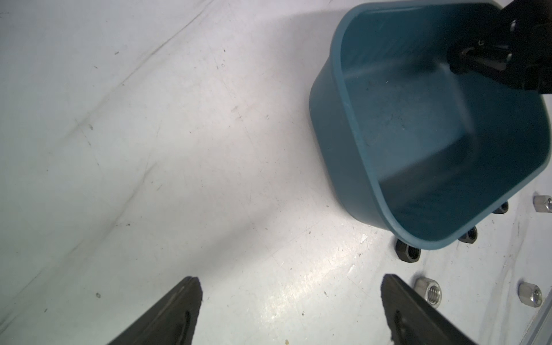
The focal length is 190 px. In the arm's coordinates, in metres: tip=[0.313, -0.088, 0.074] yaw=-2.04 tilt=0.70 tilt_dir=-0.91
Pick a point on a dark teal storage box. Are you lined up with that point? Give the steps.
Dark teal storage box: pixel (434, 141)
Where the gripper would land if lowered vertically: (256, 253)
Error right in the image: about 0.212 m
Error up in the image: about 0.104 m
Image right, in the arm's axes = (cos(yaw), sin(yaw)) = (cos(-2.04), sin(-2.04)) = (-0.452, -0.892)
Image up, in the arm's axes = (-sin(yaw), cos(yaw)) = (0.892, -0.452)
Move = error right * image right + error up * image up = 0.212 * (-0.452, -0.892) + 0.104 * (0.892, -0.452) = (-0.003, -0.236) m
Goal = tip + move = (0.313, -0.088) + (-0.003, -0.236) = (0.310, -0.324) m
Distance to move = sqrt((-0.003)^2 + (-0.236)^2) = 0.236 m
Lined up (within 0.02 m)? 0.236 >= 0.02, so no
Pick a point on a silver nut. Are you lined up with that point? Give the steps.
Silver nut: pixel (426, 286)
Where the gripper would land if lowered vertically: (256, 253)
Error right in the image: about 0.172 m
Error up in the image: about -0.042 m
Image right, in the arm's axes = (cos(yaw), sin(yaw)) = (cos(-2.04), sin(-2.04)) = (-0.452, -0.892)
Image up, in the arm's axes = (-sin(yaw), cos(yaw)) = (0.892, -0.452)
Move = error right * image right + error up * image up = 0.172 * (-0.452, -0.892) + (-0.042) * (0.892, -0.452) = (-0.115, -0.134) m
Goal = tip + move = (0.313, -0.088) + (-0.115, -0.134) = (0.198, -0.222) m
Distance to move = sqrt((-0.115)^2 + (-0.134)^2) = 0.177 m
Lined up (within 0.02 m)? 0.177 >= 0.02, so no
